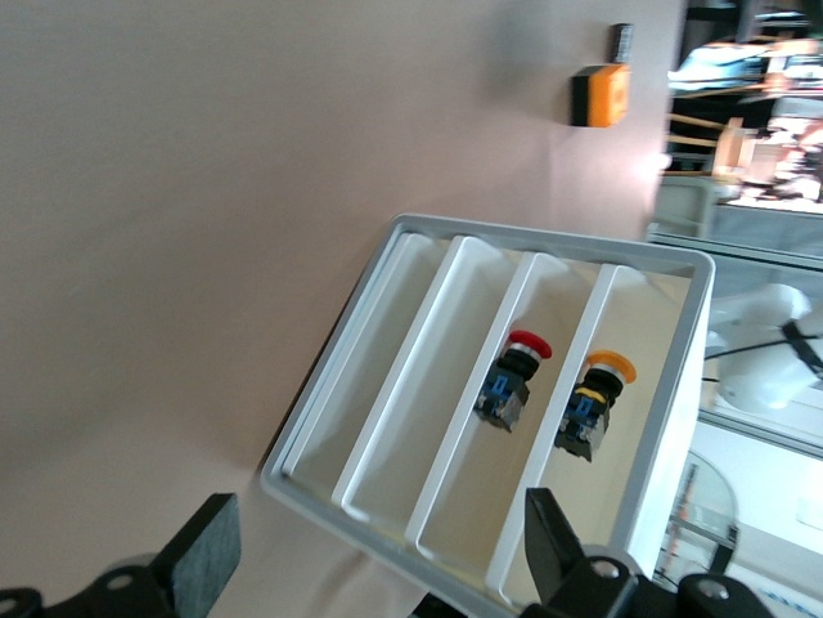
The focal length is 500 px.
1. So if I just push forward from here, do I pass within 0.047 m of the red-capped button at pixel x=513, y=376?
no
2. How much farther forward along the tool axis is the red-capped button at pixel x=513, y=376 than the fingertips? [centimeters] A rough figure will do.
23
